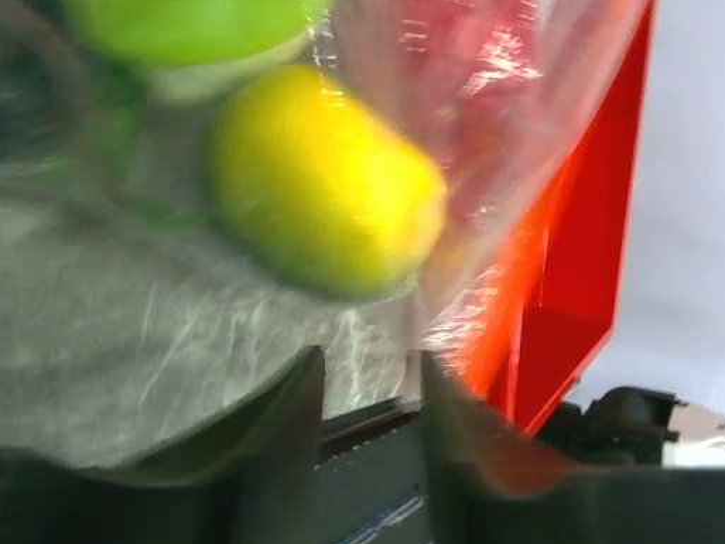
[request] Let me know the depth of pixel (447, 442).
[reply] Roughly 8.4 centimeters from the viewpoint.
[request] How far away does pixel (469, 435) sit from the point where this was shot?
[reply] 8.6 centimeters.
[request] Does pixel (622, 101) lie beyond 36 centimeters of the camera? Return a boolean.
[reply] true
[request] Pixel (108, 385) farther than pixel (20, 115) by?
[reply] That's about 3.4 centimeters.
[request] From the camera, how far is pixel (153, 266)?
[reply] 20.4 centimeters from the camera.
[request] Distance, pixel (469, 435) to pixel (20, 115)?
[reply] The distance is about 15.4 centimeters.
